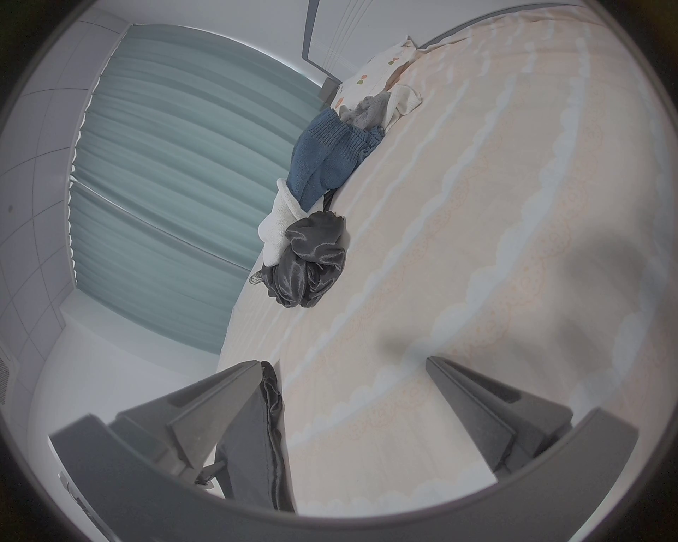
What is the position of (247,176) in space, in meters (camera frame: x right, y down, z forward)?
(-0.731, -0.764, 1.282)

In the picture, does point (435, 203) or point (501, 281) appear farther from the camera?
point (435, 203)

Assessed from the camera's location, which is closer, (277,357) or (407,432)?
(407,432)

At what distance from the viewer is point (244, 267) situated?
1.689 meters

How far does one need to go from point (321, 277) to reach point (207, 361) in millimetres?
2890

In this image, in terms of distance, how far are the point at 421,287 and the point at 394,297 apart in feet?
0.079

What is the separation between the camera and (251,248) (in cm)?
161.6

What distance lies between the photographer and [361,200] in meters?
0.253

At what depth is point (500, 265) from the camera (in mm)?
80

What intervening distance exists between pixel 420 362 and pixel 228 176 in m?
1.685

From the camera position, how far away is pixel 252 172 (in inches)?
50.11

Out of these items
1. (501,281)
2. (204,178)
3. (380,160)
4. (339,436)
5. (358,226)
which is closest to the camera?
(501,281)

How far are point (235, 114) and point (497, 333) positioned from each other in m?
1.740

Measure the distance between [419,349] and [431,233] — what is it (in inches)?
3.36

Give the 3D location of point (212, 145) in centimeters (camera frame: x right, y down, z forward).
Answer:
(-97.6, -97.4, 106.4)

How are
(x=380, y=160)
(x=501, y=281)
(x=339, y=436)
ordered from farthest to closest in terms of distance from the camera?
(x=380, y=160) → (x=339, y=436) → (x=501, y=281)

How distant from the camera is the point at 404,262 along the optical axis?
143 millimetres

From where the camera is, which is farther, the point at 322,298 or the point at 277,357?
the point at 277,357

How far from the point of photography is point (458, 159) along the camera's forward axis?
12.9cm

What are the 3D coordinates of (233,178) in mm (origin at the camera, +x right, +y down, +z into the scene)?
(-845, -752, 1252)

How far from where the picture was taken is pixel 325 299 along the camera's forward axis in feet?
0.741

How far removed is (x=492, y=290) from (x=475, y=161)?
10.9cm

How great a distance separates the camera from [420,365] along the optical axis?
0.097 meters
